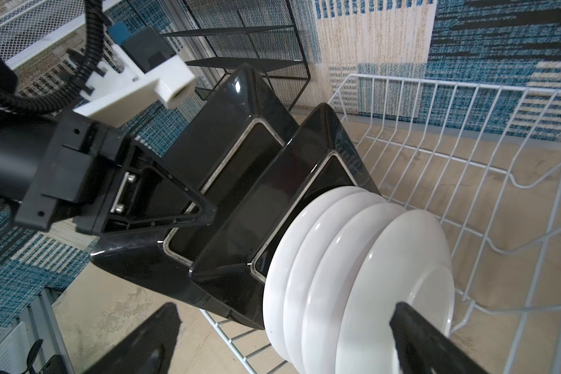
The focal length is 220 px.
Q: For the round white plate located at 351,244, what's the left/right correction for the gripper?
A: 2.3 in right
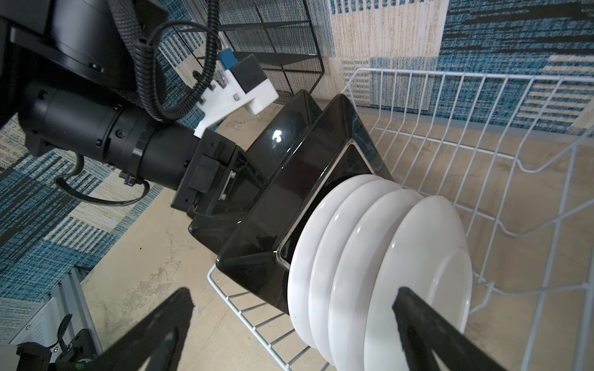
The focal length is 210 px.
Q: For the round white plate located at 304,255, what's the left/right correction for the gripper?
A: 0.5 in right
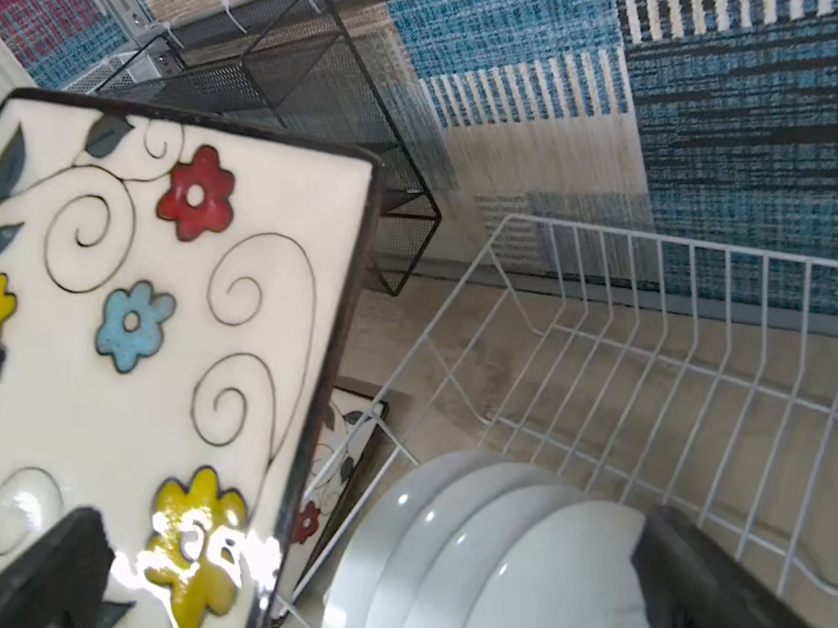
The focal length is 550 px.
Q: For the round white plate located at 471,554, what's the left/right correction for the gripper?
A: 2.1 in right
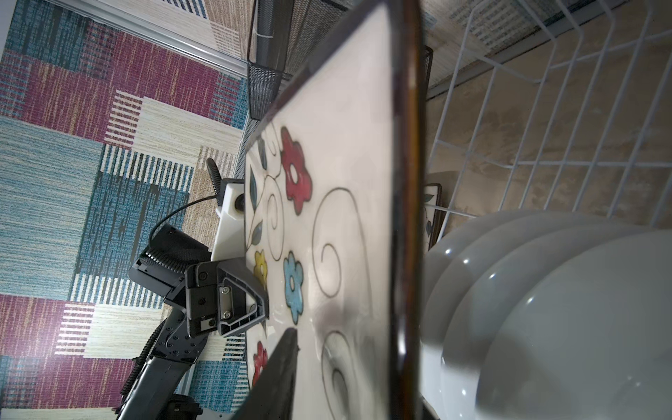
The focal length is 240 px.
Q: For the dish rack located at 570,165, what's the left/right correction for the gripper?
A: 10.8 in right
